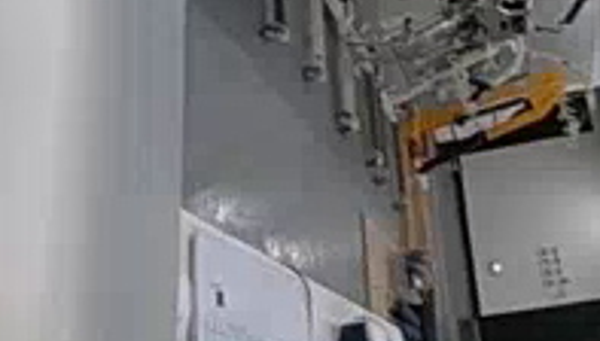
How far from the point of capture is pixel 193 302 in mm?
776

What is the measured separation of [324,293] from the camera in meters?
1.213

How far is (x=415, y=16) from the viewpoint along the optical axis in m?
4.193

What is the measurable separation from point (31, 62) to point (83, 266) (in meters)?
0.133

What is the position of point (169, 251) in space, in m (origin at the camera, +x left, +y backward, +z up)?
(0.075, -0.405, -0.048)

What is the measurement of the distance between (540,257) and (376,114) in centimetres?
255.7

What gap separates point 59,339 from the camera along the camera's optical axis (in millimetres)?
411

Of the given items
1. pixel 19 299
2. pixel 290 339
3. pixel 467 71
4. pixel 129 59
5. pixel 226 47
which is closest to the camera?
pixel 19 299

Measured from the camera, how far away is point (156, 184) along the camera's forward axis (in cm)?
42.4

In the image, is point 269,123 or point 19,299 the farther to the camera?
point 269,123

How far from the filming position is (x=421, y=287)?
4665mm

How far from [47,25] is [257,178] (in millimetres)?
2333

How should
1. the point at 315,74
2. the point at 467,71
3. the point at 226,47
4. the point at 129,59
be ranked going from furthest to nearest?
the point at 467,71 → the point at 315,74 → the point at 226,47 → the point at 129,59

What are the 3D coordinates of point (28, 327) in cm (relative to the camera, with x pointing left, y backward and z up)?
(15.2, -40.2, -9.0)

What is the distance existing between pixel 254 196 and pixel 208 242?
190.8cm

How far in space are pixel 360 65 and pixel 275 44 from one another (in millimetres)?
1392

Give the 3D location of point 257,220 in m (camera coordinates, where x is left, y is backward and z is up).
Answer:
(0.161, -2.722, -0.203)

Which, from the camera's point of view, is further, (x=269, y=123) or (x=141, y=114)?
(x=269, y=123)

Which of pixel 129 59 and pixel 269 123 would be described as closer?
pixel 129 59

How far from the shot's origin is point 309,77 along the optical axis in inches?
143.74

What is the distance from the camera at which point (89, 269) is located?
16.66 inches

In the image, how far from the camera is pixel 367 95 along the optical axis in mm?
4714

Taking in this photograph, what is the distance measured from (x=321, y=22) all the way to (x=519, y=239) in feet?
11.443
